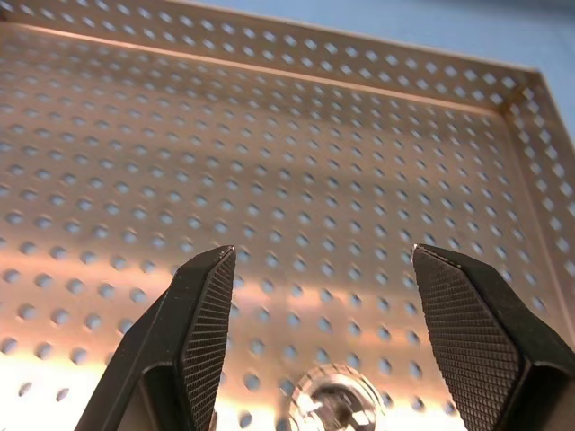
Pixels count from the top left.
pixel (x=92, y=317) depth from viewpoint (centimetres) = 17.6
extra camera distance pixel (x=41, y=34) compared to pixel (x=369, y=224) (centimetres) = 4.1
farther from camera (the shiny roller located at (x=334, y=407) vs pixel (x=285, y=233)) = pixel (x=285, y=233)
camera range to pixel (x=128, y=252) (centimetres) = 19.4
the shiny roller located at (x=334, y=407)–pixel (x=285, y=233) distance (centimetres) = 9.7
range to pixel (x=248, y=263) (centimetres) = 20.1
